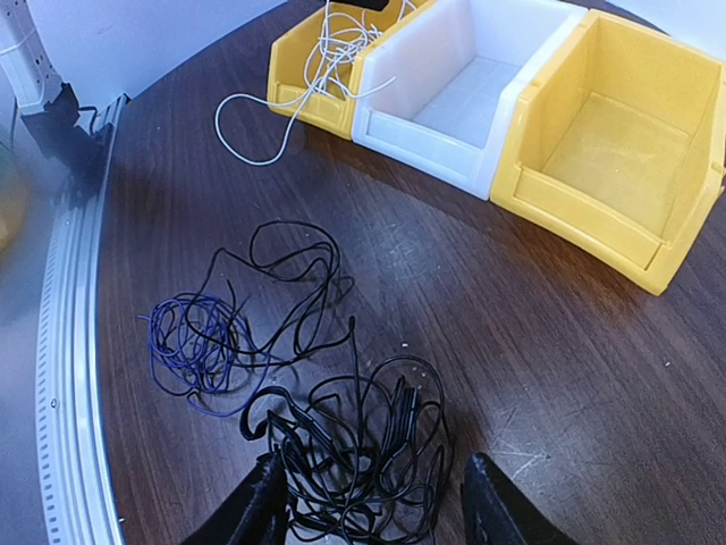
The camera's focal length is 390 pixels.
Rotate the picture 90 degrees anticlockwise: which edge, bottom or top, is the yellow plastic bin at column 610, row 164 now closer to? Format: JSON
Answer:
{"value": "top"}
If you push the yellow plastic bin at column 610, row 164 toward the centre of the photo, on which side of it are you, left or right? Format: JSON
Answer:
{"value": "right"}
